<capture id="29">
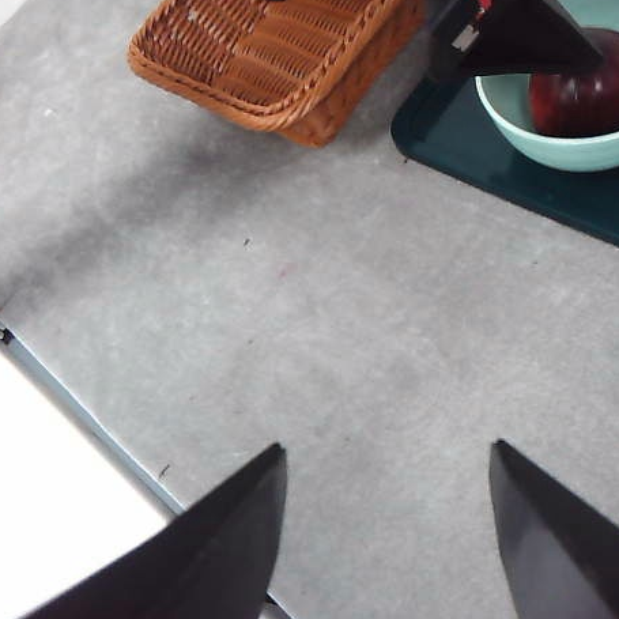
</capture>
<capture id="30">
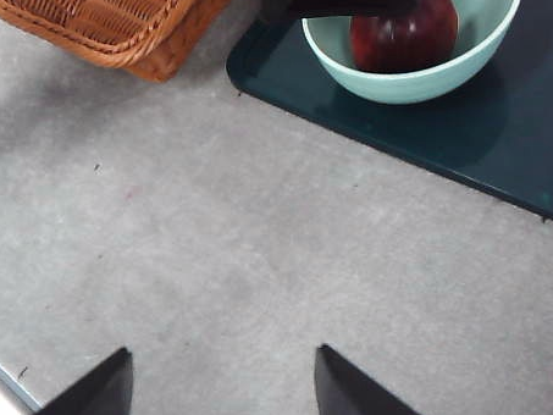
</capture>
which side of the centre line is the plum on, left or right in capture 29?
right
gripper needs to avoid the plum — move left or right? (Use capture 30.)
left
